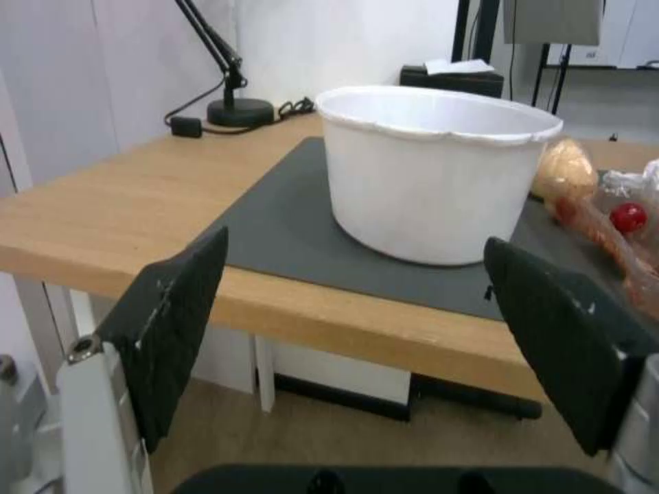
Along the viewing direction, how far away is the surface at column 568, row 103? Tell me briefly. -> 101.5 in or so.
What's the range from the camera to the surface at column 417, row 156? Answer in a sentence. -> I'd estimate 10.0 in.
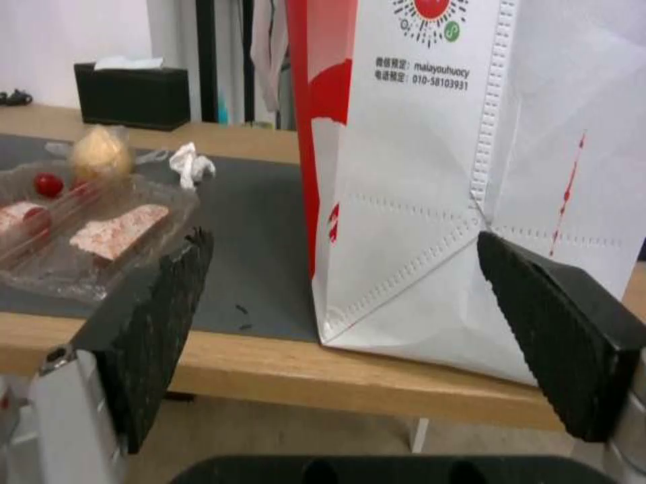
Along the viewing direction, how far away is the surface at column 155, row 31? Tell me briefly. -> 33.7 in or so.
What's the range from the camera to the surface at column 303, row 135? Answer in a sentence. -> I'd estimate 10.2 in.
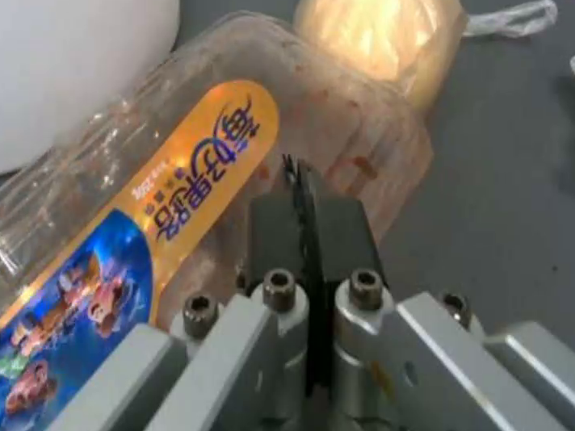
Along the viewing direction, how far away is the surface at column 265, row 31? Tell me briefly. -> 7.1 in or so.
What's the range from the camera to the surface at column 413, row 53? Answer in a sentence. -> I'd estimate 6.9 in.
